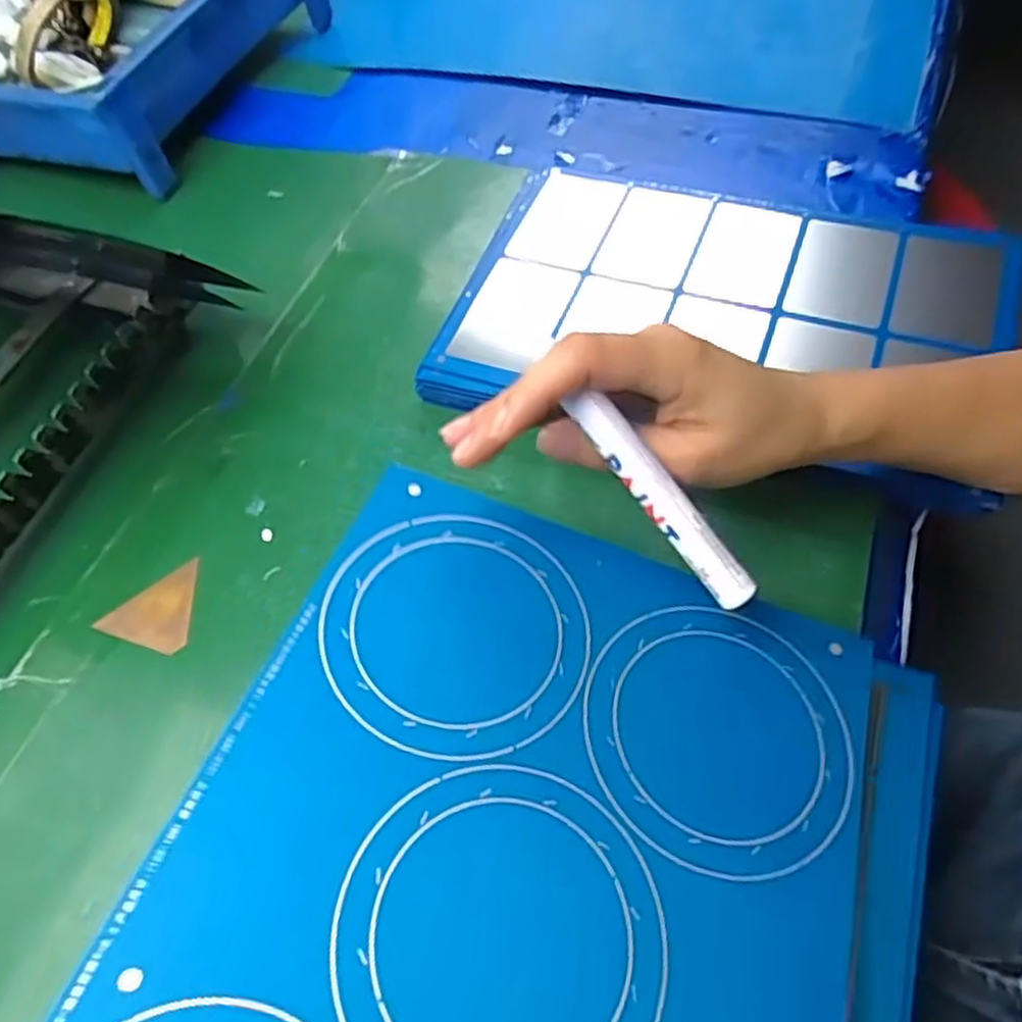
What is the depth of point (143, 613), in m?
0.371
